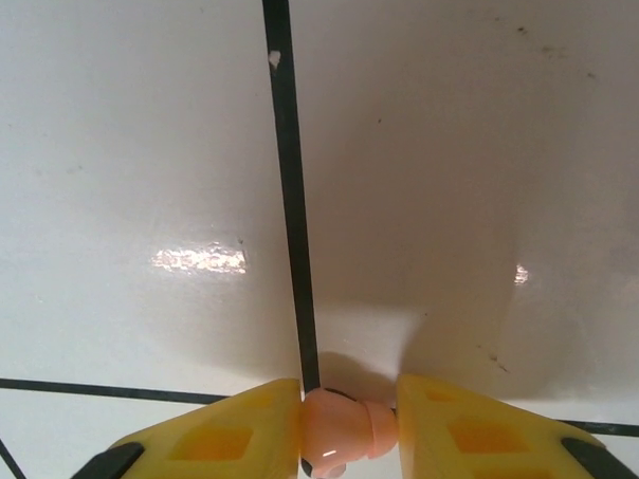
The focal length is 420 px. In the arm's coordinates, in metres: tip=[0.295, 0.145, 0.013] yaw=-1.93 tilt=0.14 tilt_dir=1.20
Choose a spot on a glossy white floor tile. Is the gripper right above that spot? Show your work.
Glossy white floor tile: at (144, 263)
Spot straight below the gripper: (347, 398)
Gap right in the picture ≈ -0.042 m
Gap up in the picture ≈ 0.032 m
Picture right, in the arm's axes = (cos(yaw), sin(yaw)) = (cos(-1.93), sin(-1.93)) = (-0.352, -0.936)
Picture up, in the arm's axes = (-sin(yaw), cos(yaw)) = (0.936, -0.352)
Move = gap right × picture right + gap up × picture up = -0.042 × (-0.352, -0.936) + 0.032 × (0.936, -0.352) = (0.045, 0.028) m
New position = tip + move = (0.295, 0.145) + (0.045, 0.028) = (0.340, 0.173) m
Distance to move = √(0.045² + 0.028²) = 0.053 m
Lined up (within 0.02 m)? 0.053 ≥ 0.02, so no
